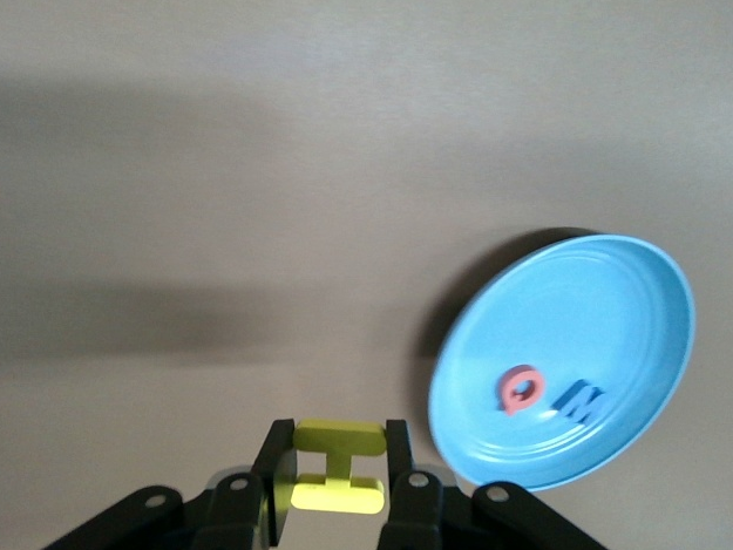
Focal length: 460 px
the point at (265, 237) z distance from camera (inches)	9.5
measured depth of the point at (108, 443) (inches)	10.3
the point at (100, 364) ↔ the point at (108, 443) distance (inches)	2.1
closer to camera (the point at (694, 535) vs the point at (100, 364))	point at (100, 364)
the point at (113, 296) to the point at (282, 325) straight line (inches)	3.5
